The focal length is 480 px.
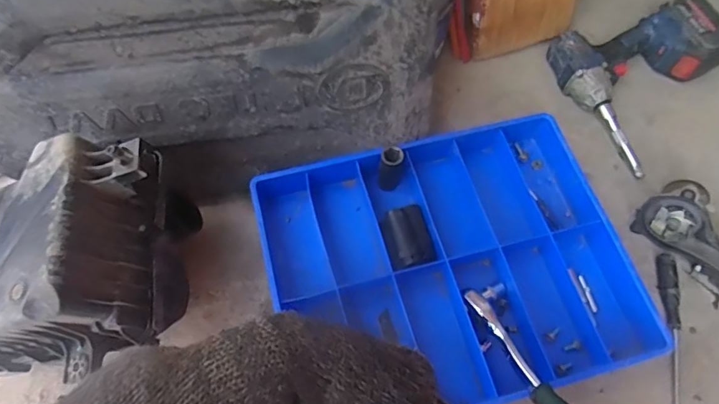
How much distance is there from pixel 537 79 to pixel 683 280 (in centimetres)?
36.4

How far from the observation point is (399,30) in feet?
1.85

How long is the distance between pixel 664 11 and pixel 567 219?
0.40 meters

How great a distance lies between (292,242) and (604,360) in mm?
414

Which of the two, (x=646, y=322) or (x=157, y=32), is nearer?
(x=157, y=32)

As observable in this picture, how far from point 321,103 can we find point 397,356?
0.49 metres

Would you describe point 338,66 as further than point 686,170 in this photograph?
No

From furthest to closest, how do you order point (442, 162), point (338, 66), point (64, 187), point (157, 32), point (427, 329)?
point (442, 162), point (427, 329), point (338, 66), point (157, 32), point (64, 187)

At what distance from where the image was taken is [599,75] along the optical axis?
2.398 feet

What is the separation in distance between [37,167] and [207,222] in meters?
0.23

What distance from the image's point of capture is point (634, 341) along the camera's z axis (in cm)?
59.2

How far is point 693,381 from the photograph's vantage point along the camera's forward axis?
1.973ft

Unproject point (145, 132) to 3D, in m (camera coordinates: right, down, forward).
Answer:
(-0.260, -0.085, 0.575)

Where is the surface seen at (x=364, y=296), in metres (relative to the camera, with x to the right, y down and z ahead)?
(0.005, 0.119, 0.601)

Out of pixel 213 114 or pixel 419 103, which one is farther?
pixel 419 103

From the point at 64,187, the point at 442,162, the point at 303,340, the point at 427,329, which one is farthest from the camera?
the point at 442,162

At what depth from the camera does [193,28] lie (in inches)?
20.76

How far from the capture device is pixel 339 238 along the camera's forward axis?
2.213 ft

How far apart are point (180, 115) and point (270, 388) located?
1.651 ft

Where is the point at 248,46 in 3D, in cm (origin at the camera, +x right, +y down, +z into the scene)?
(-12.8, -17.8, 54.9)

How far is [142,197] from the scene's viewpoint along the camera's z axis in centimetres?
52.5

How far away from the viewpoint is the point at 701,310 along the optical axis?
0.64 metres

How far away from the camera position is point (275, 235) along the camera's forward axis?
2.112 ft
